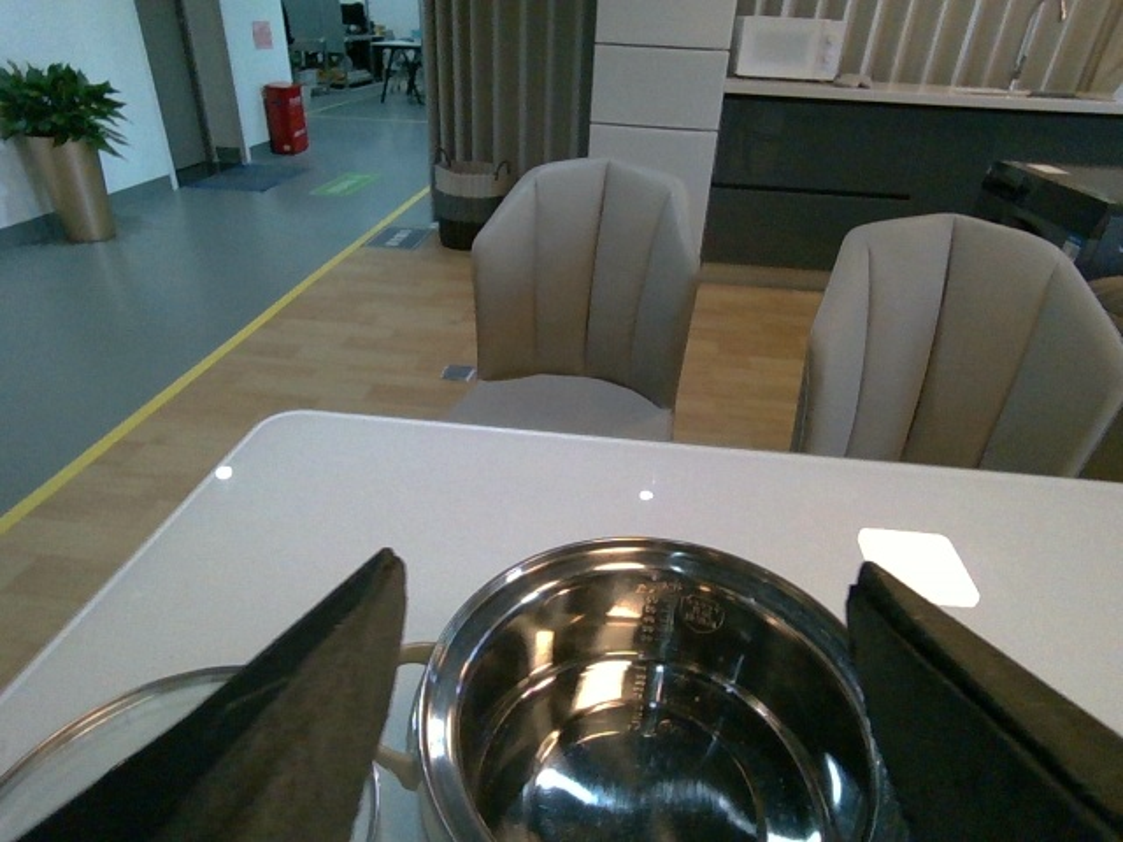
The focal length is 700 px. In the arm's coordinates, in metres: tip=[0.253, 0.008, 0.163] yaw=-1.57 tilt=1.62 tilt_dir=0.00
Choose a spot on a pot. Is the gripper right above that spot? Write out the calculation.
Pot: at (629, 688)
Spot straight below the gripper: below the image
Error right in the image ≈ 0.046 m
Error up in the image ≈ 0.235 m
Image right, in the arm's axes = (cos(yaw), sin(yaw)) = (cos(-1.57), sin(-1.57)) = (0.001, -1.000)
Image up, in the arm's axes = (-sin(yaw), cos(yaw)) = (1.000, 0.001)
Move = error right · image right + error up · image up = 0.046 · (0.001, -1.000) + 0.235 · (1.000, 0.001) = (0.235, -0.046) m
New position = tip + move = (0.253, 0.008) + (0.235, -0.046) = (0.488, -0.038) m
Length of the move = √(0.235² + (-0.046)²) = 0.239 m
Lined up (within 0.02 m)? 0.239 ≥ 0.02, so no
